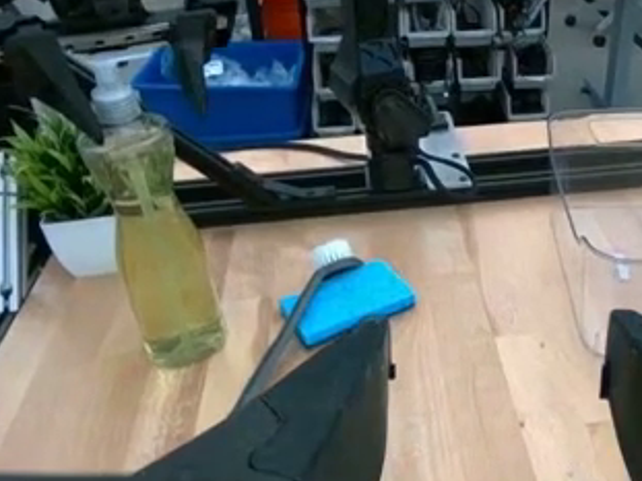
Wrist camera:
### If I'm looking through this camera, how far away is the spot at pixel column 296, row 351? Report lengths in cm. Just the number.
56.0

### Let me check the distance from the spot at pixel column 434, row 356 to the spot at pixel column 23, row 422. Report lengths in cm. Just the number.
31.5

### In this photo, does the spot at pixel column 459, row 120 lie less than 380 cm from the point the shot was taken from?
Yes.

